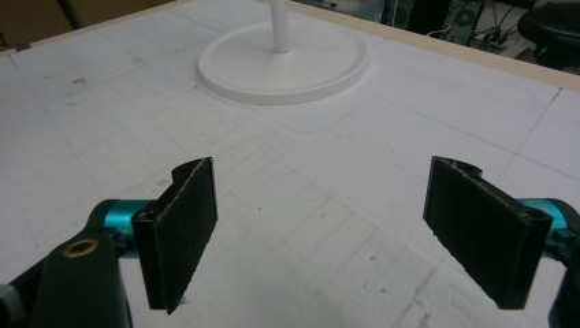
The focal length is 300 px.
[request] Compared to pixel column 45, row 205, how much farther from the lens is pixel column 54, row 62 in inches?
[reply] 7.5in
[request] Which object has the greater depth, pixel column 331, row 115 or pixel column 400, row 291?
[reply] pixel column 331, row 115
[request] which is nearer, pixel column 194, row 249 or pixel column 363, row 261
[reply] pixel column 194, row 249
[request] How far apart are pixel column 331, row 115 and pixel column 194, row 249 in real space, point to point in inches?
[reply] 8.7in
